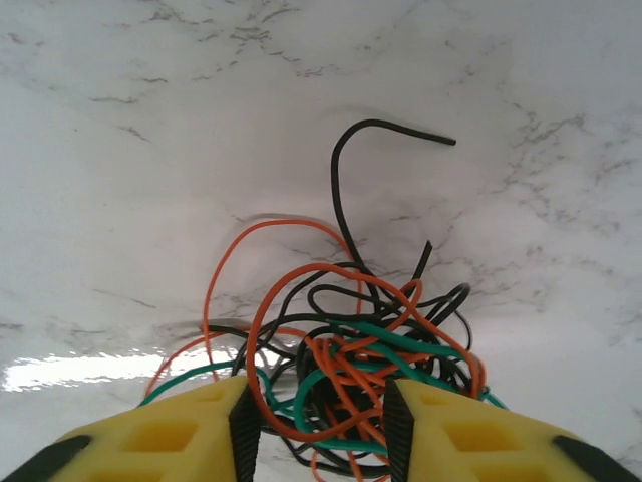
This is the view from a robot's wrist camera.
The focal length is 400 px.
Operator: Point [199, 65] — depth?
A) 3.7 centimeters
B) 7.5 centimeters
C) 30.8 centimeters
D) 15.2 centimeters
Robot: D
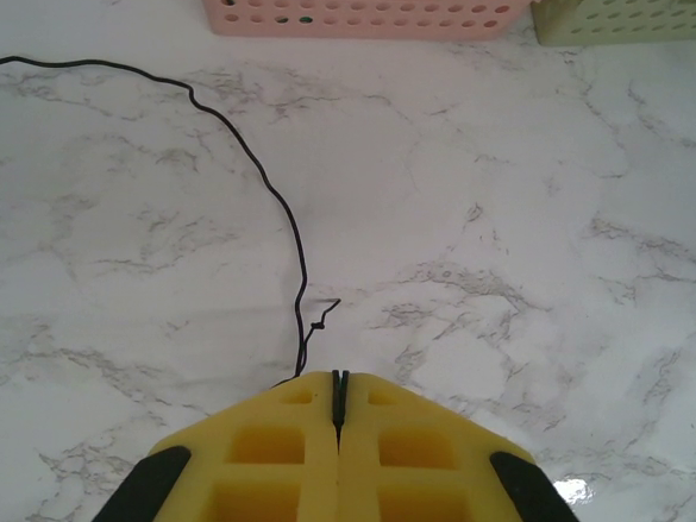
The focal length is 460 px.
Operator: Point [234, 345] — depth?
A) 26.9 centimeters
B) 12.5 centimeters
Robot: A
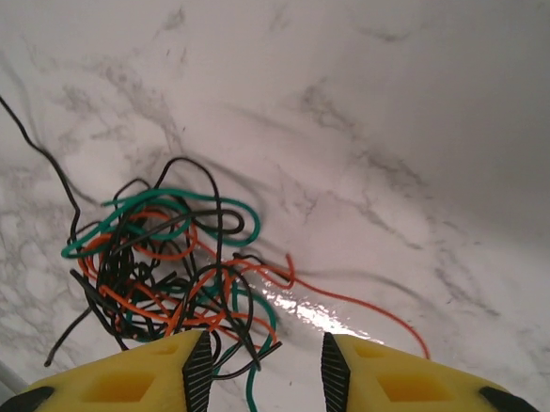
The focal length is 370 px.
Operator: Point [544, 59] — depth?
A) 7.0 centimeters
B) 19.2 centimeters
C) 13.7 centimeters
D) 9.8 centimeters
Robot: C
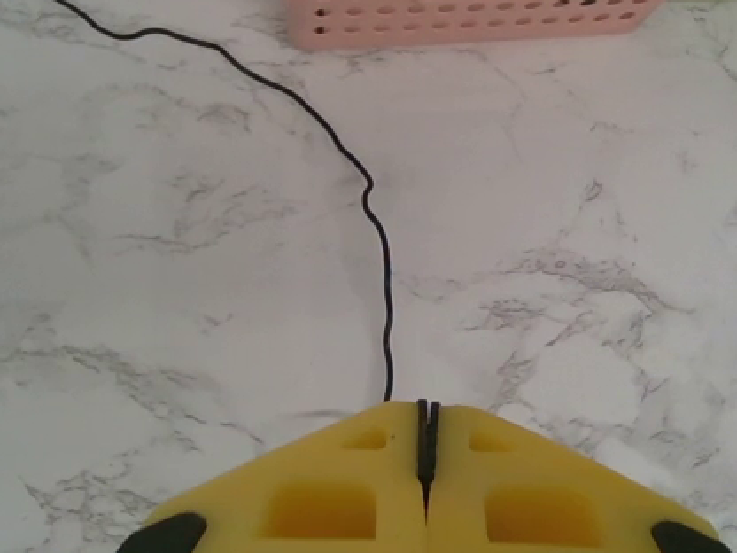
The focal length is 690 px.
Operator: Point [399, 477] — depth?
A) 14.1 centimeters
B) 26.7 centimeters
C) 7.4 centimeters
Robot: C
